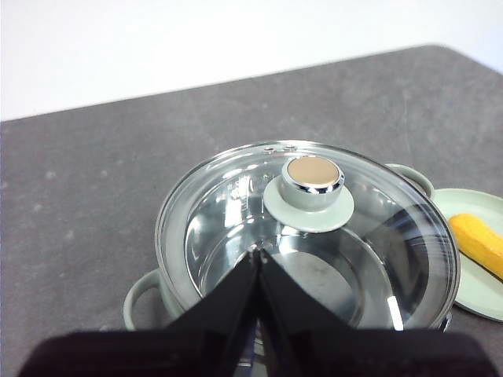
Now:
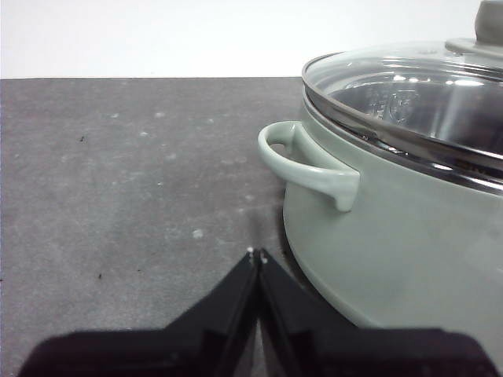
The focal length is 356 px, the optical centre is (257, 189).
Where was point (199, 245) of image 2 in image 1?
hidden
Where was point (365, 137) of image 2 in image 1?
hidden
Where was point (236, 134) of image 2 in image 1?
[131, 189]
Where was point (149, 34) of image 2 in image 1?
[21, 73]
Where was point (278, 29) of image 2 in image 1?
[159, 46]
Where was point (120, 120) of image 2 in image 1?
[11, 192]
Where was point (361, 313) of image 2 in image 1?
out of view
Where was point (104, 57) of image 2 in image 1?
out of view
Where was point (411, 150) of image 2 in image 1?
hidden
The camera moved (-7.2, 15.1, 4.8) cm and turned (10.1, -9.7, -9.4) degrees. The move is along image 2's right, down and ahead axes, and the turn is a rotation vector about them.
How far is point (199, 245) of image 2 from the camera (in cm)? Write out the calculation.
Match in image 1: hidden, so can't triangulate
Depth ≈ 31.1 cm
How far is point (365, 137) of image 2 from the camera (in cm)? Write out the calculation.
Match in image 1: hidden, so can't triangulate
Depth ≈ 17.6 cm
